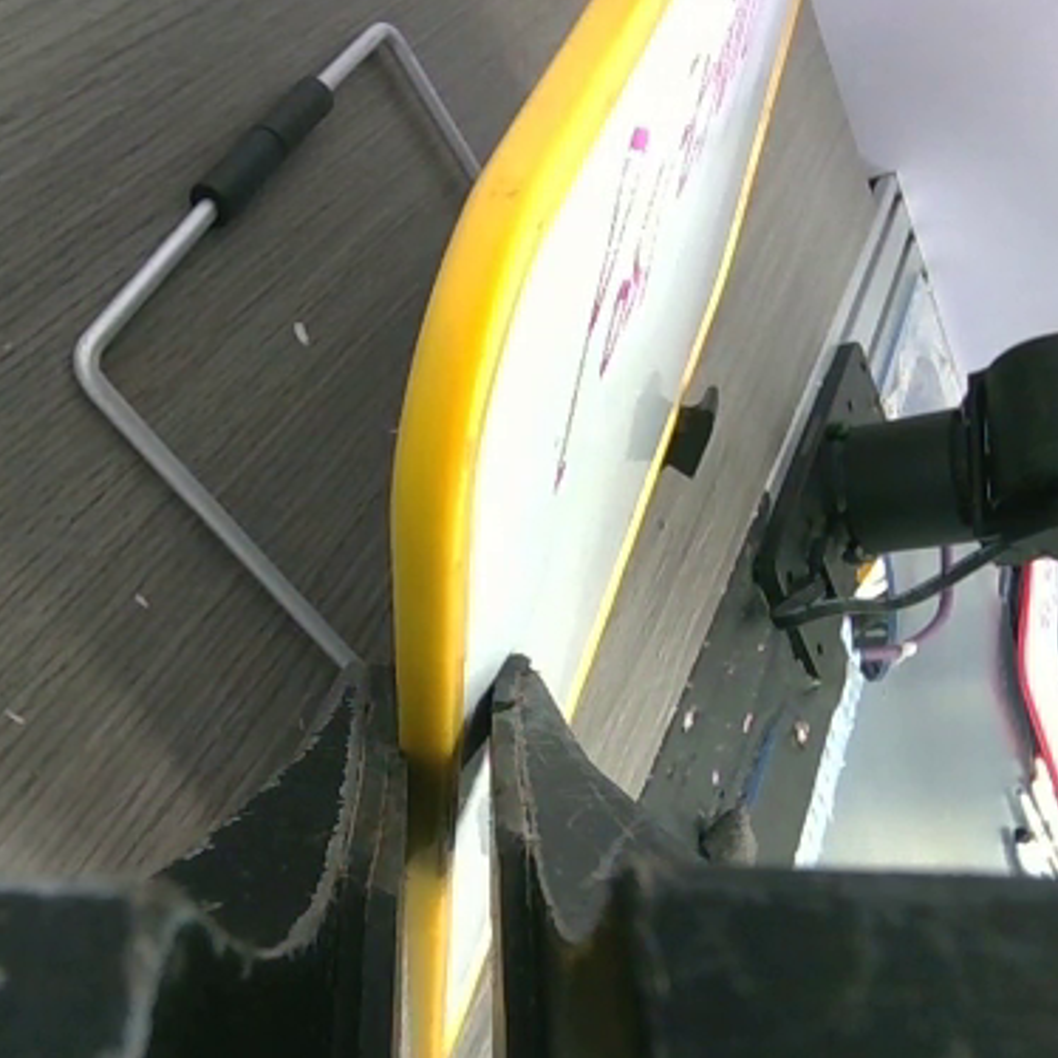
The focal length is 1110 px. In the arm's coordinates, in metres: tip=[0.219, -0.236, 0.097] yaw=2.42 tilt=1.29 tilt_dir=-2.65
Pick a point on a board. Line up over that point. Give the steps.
Board: pixel (485, 437)
Where the gripper would land: (73, 729)
Gap right in the image ≈ -0.051 m (measured in the arm's xy plane; from this camera angle, the point appears right of the landing spot)
Gap up in the image ≈ 0.010 m
Image right, in the arm's axes = (cos(yaw), sin(yaw)) = (cos(2.42), sin(2.42)) = (-0.751, 0.661)
Image up, in the arm's axes = (-sin(yaw), cos(yaw)) = (-0.661, -0.751)
Move = gap right · image right + gap up · image up = -0.051 · (-0.751, 0.661) + 0.010 · (-0.661, -0.751) = (0.032, -0.041) m
Goal = tip + move = (0.219, -0.236) + (0.032, -0.041) = (0.251, -0.277) m
Distance to move = √(0.032² + (-0.041)²) = 0.052 m
Lined up before moving (within 0.02 m)? 0.052 ≥ 0.02, so no
